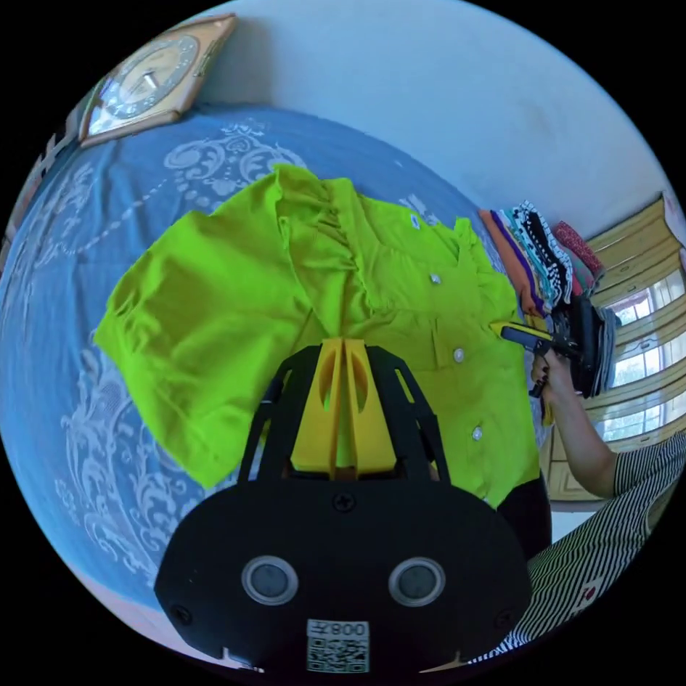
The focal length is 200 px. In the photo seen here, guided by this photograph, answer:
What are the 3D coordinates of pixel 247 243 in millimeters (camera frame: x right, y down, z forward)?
(-122, -129, 229)

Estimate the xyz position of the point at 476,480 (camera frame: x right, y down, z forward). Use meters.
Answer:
(0.284, 0.290, 0.313)

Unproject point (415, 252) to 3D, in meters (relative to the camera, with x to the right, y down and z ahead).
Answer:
(0.152, -0.191, 0.389)

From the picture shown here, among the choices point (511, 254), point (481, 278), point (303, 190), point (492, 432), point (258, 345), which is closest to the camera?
point (258, 345)

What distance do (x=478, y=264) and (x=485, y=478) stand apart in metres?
0.560

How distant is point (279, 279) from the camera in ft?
0.782

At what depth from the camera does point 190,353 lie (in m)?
0.173

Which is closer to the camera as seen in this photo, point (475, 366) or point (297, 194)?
point (297, 194)

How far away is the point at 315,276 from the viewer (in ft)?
0.831

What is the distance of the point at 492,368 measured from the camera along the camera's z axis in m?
0.420

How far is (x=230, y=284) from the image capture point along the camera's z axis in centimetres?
21.2

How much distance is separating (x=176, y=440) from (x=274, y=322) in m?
0.167

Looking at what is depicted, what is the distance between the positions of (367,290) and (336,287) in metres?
0.056

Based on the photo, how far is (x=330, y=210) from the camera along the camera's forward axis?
0.298 metres

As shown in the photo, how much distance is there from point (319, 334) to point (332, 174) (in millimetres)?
387

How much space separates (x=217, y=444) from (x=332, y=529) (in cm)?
17.6

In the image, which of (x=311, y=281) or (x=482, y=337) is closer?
(x=311, y=281)

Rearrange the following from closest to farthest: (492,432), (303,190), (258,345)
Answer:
(258,345), (303,190), (492,432)

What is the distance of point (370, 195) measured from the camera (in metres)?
0.394

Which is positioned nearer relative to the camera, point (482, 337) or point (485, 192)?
point (482, 337)

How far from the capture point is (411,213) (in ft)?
1.347

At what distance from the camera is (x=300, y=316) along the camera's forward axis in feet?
0.784

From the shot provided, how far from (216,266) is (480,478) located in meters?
0.603
